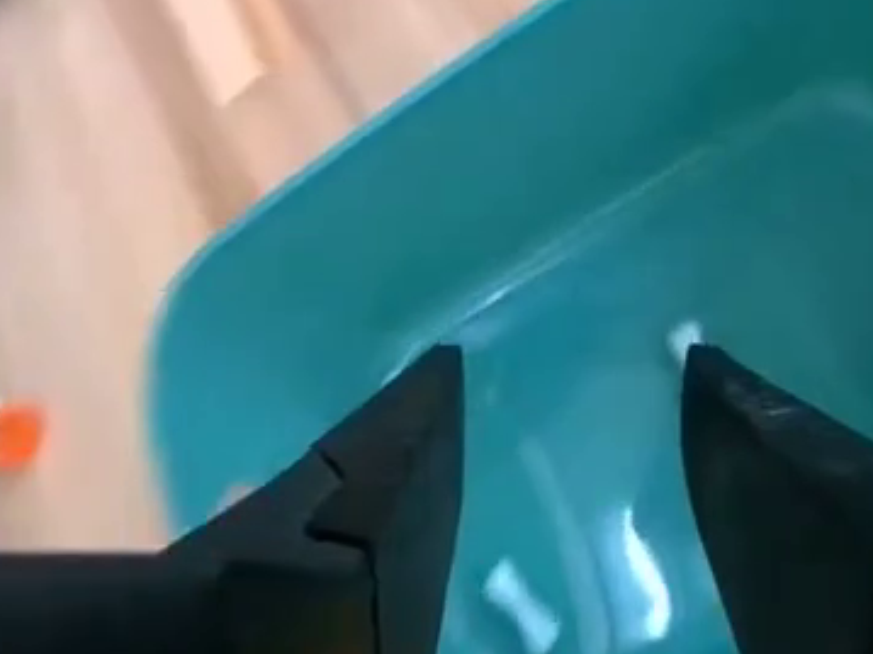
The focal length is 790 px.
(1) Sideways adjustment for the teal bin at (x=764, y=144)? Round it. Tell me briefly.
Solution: Laterally, the teal bin at (x=764, y=144) lies away from the gripper tips by 6 cm right.
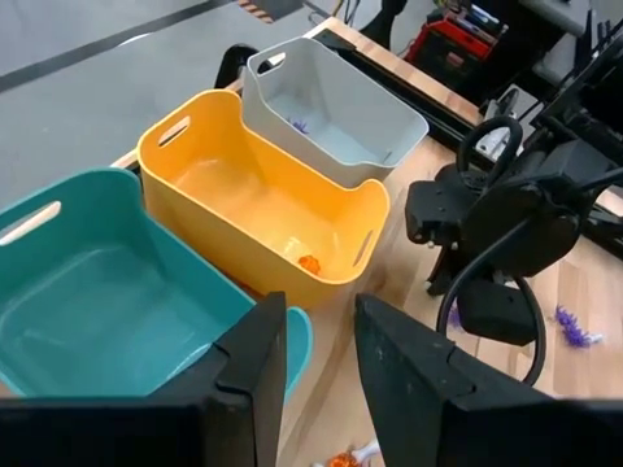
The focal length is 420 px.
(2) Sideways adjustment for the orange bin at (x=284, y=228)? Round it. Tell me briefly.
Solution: Laterally, the orange bin at (x=284, y=228) lies away from the gripper tips by 1 cm left.
